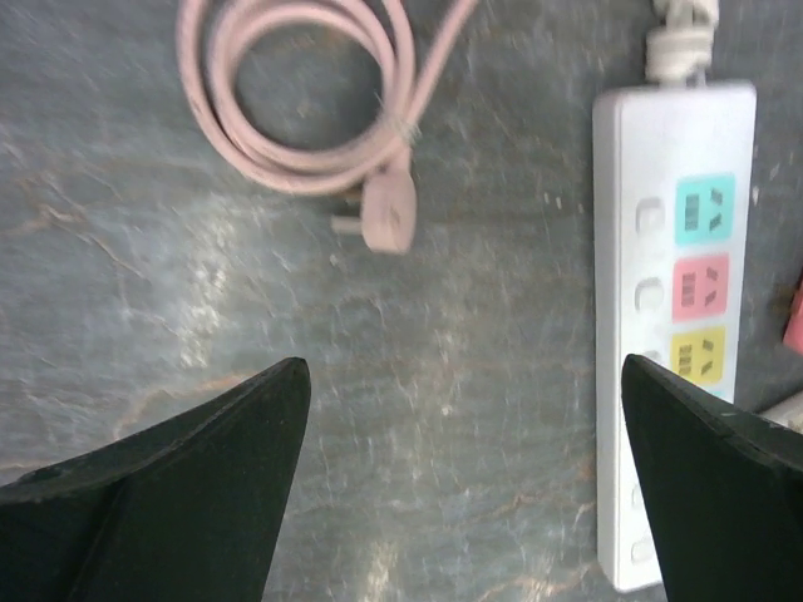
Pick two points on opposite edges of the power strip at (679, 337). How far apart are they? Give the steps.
Real size: about 8.1 cm
Edges: (596, 337), (738, 337)
Size in the image = 738 - 596 = 142 px
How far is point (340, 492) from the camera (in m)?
0.310
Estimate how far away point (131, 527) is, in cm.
6.9
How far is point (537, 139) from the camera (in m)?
0.280
